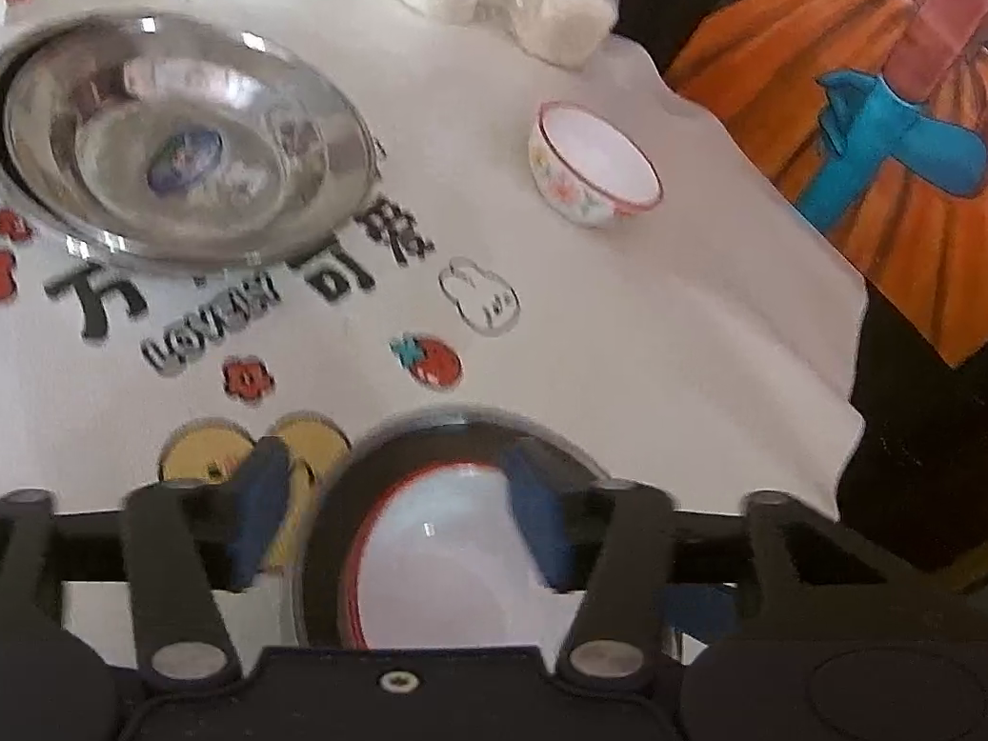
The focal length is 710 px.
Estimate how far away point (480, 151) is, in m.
0.42
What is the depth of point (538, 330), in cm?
34.1
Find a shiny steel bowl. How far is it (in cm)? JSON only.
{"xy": [161, 141], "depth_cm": 30.1}
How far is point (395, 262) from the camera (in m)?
0.33
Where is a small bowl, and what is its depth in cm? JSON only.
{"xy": [590, 189], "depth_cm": 37.9}
